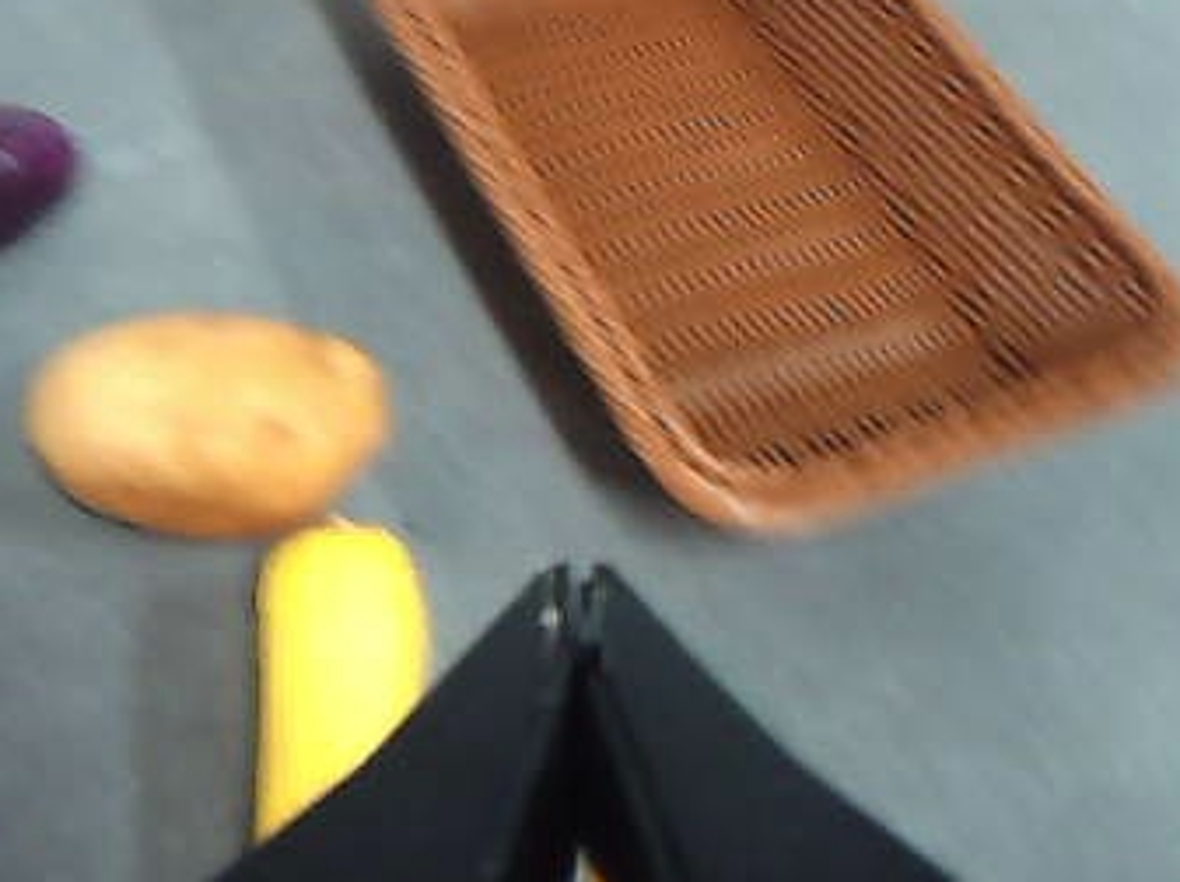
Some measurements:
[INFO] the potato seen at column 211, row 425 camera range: 0.410 m
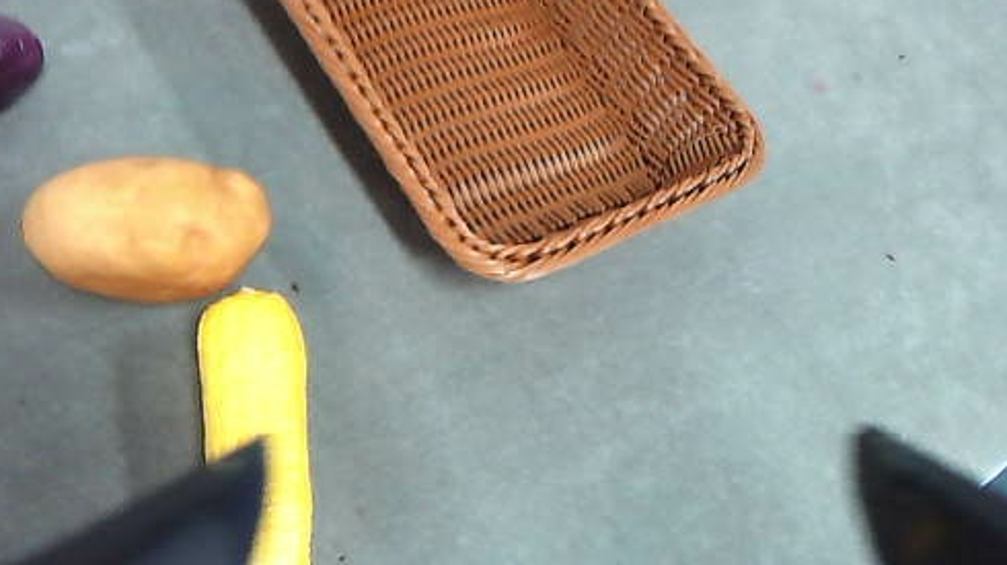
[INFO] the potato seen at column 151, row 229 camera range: 0.372 m
